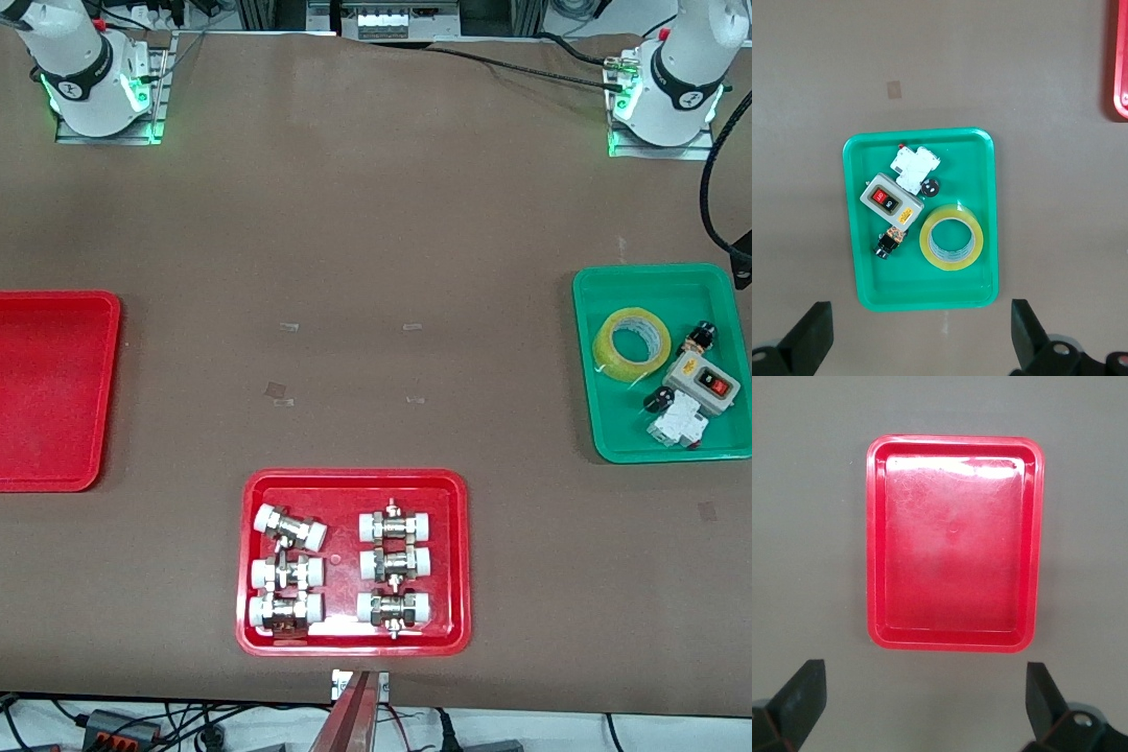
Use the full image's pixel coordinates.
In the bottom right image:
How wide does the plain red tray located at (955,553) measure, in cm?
~26.3 centimetres

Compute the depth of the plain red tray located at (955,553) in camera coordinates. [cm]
~54.9 centimetres

